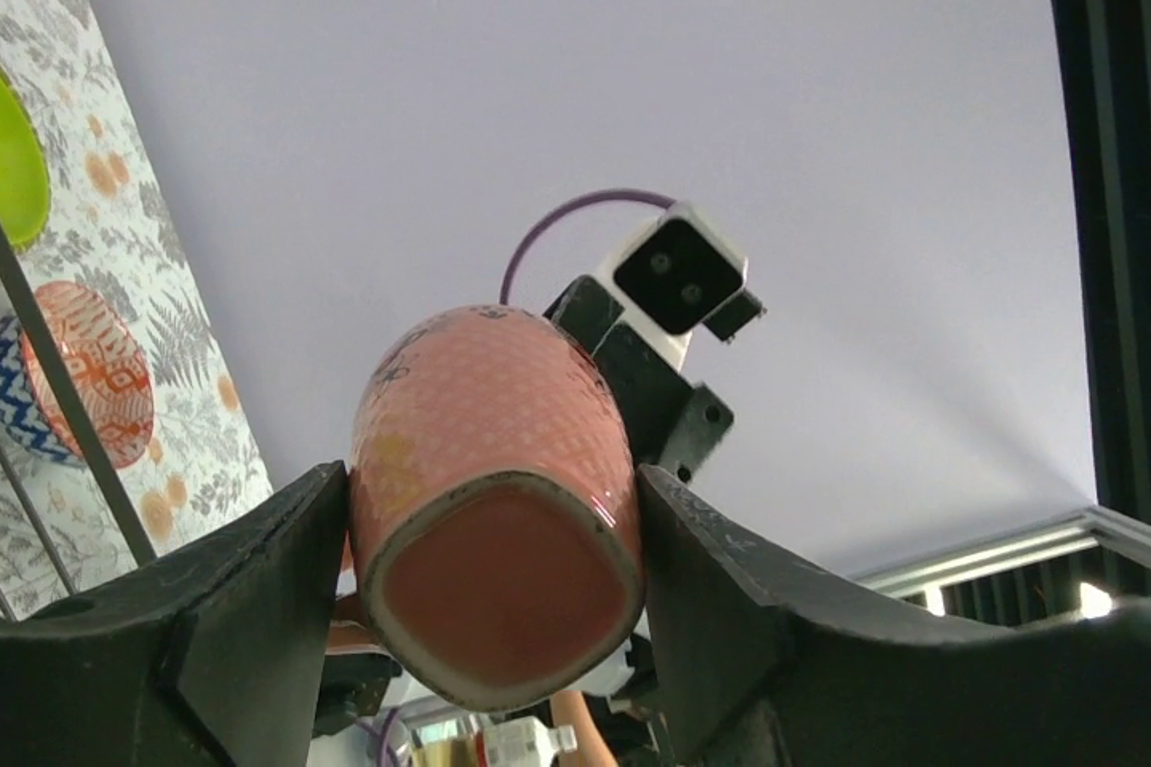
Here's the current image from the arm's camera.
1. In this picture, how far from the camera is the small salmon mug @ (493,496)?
0.110 meters.
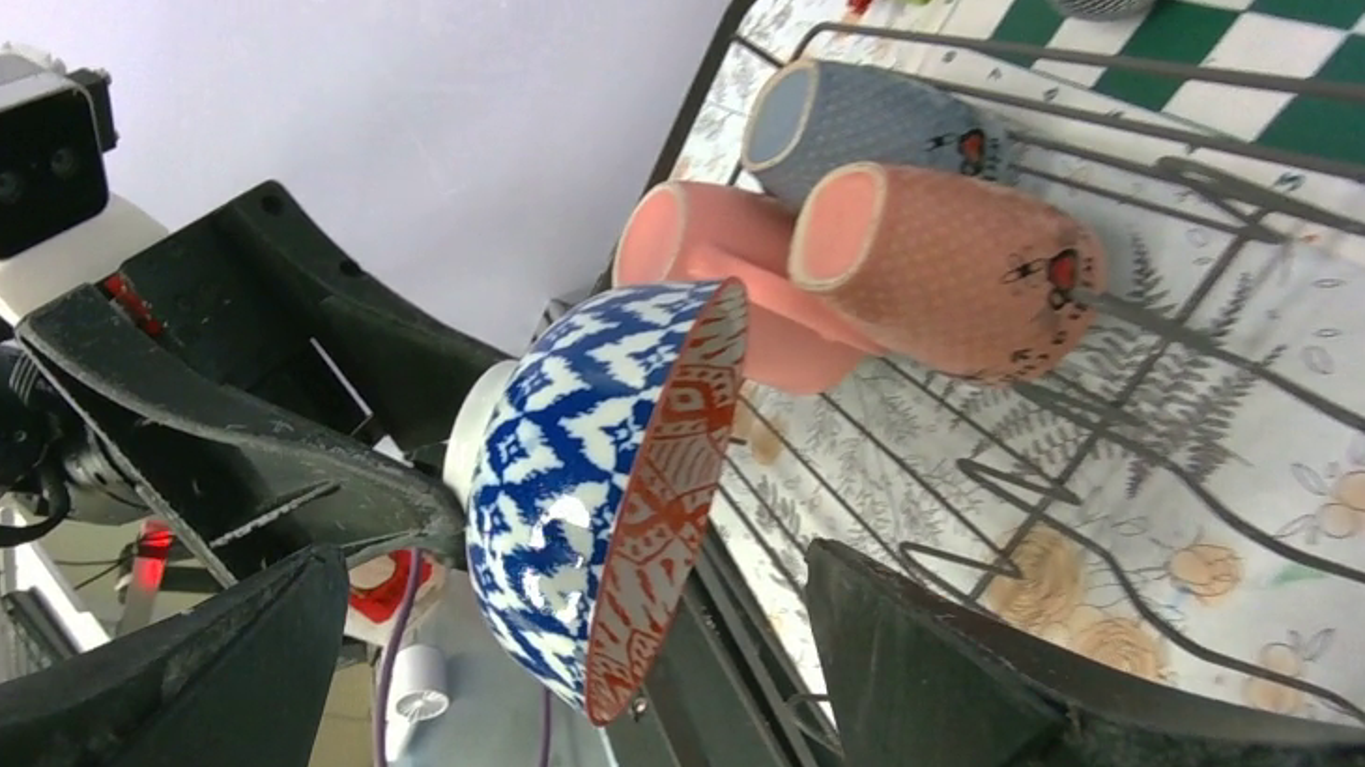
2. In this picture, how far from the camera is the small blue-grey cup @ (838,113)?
0.292 meters.
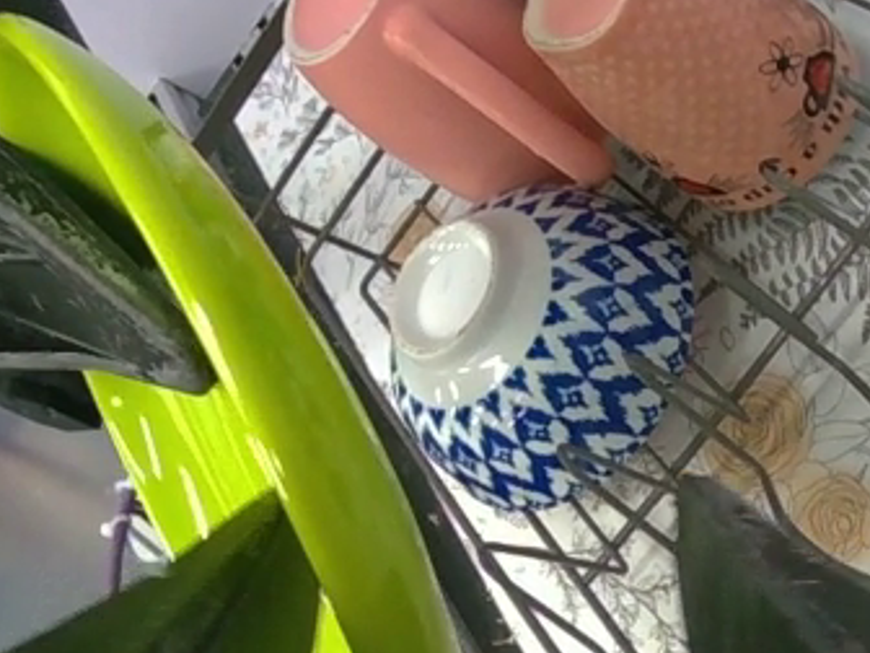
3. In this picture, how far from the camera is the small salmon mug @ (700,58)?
0.303 meters.
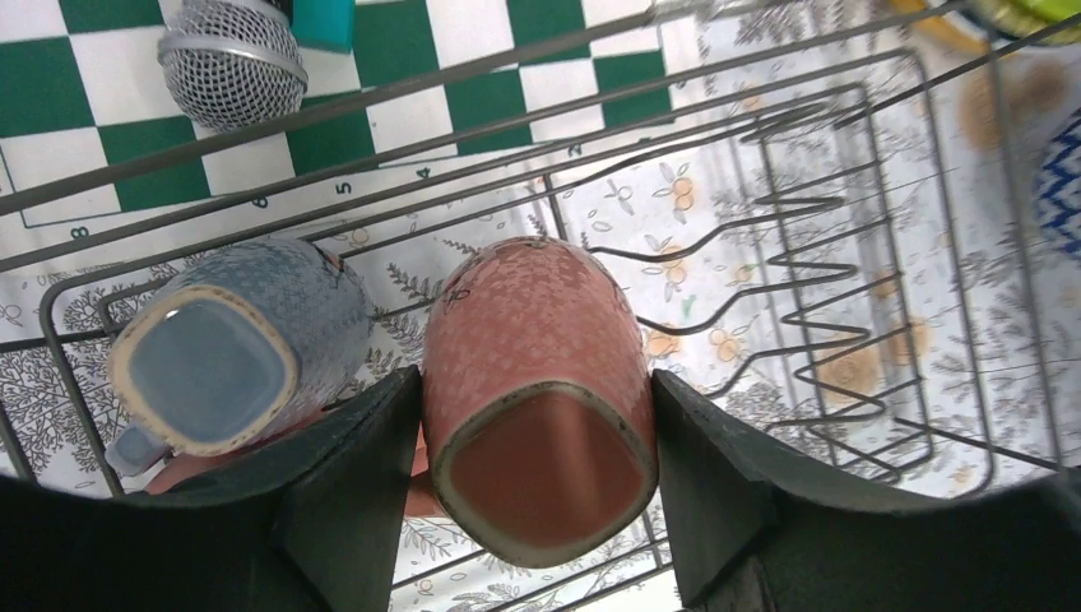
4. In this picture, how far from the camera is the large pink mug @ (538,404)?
0.110 meters.
